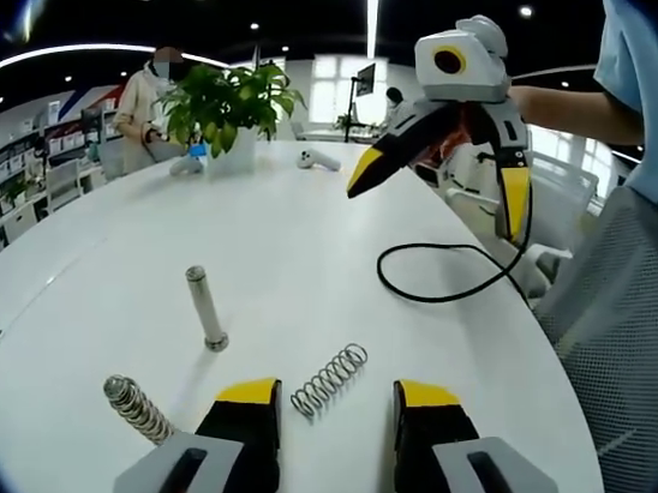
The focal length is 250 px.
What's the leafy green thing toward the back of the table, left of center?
A plant in a white pot
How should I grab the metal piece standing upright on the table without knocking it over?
Open the jaws wide, center them around its shaft, and close slowly so neither side bumps it first.
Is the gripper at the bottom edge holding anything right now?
No, nothing
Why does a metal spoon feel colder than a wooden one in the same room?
Metal conducts heat away from your hand faster than wood does, even though both are at the same temperature.
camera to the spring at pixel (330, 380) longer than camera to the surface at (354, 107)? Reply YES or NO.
NO
